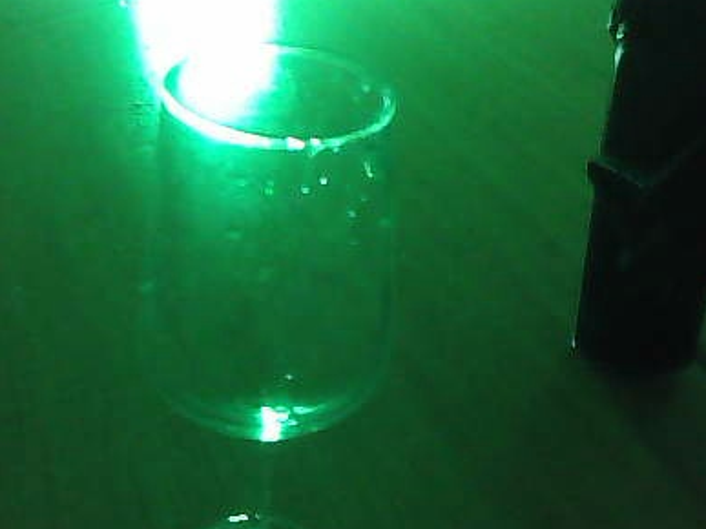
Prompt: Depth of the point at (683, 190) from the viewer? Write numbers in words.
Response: thirty-eight centimetres

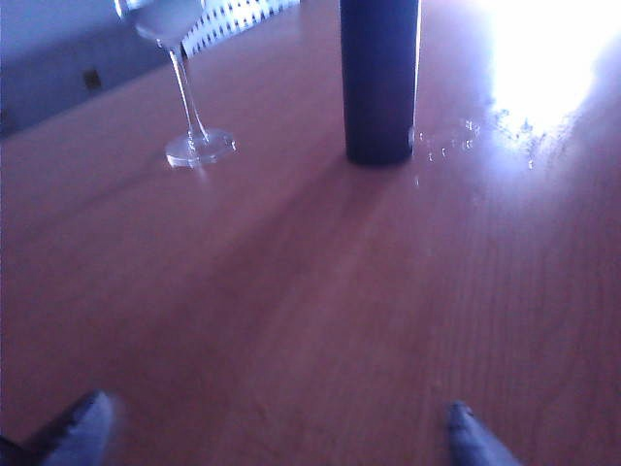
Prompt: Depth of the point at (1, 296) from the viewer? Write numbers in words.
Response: thirty-two centimetres

